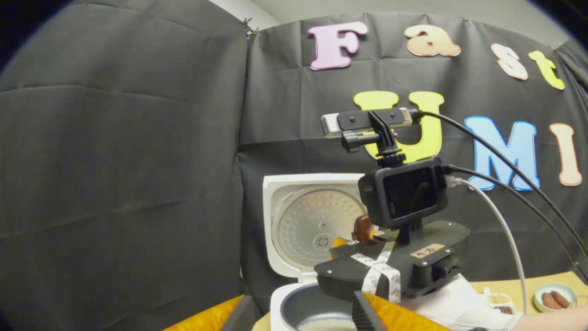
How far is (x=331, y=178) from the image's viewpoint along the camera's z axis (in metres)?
0.433

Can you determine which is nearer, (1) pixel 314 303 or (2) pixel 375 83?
(1) pixel 314 303

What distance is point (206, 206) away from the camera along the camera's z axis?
81.4 centimetres

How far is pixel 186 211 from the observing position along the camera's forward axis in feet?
2.410

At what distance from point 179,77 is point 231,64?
0.345m

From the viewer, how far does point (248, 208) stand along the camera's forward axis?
98.0 cm

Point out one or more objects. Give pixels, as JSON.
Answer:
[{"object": "small plate", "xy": [554, 297]}]

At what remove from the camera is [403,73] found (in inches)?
31.94

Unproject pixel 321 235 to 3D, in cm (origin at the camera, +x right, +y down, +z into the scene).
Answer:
(6.1, 17.2, 46.7)

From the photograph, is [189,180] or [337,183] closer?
[337,183]

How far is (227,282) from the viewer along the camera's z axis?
827mm

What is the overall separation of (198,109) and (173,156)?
0.807 feet

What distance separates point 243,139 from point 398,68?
78.7 centimetres

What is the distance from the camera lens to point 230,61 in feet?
3.250

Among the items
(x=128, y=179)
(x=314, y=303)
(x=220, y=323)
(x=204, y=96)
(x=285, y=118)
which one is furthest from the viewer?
(x=285, y=118)

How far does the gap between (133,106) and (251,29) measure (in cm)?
100.4

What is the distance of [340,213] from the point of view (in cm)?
46.1

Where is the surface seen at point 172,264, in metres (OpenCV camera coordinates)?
(-0.436, 0.378, 0.635)
